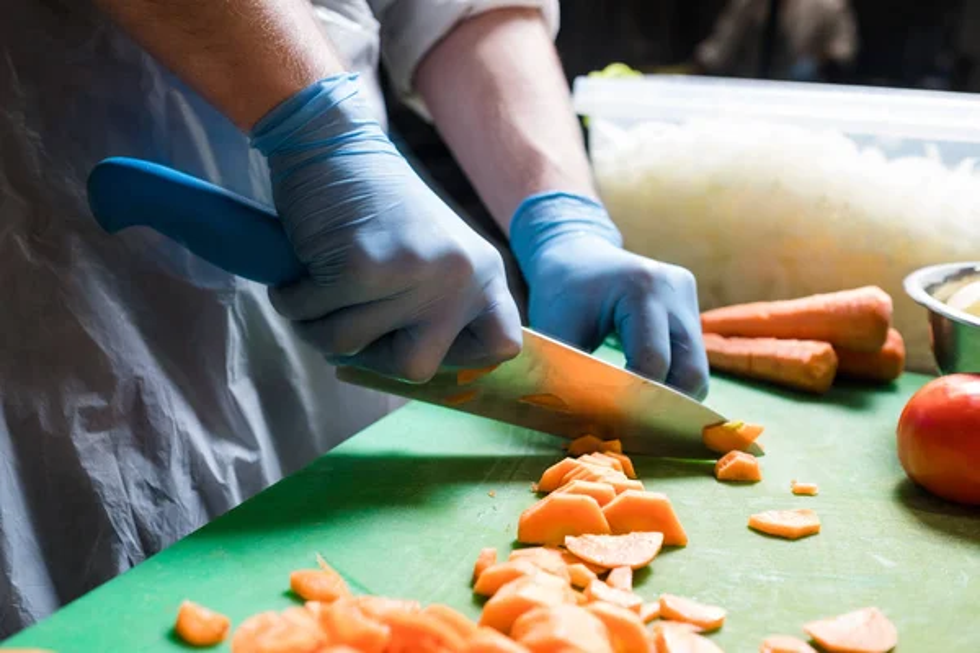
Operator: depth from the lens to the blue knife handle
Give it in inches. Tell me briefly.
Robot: Maybe 29.0 inches.
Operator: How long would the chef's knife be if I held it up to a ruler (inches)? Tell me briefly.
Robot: Around 14.7 inches, longest side.
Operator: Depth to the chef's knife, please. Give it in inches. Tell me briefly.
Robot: 32.0 inches from the camera.
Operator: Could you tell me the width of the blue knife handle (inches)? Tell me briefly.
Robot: About 1.3 inches.
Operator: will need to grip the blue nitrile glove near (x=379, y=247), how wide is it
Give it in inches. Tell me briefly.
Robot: That'd be about 3.7 inches.
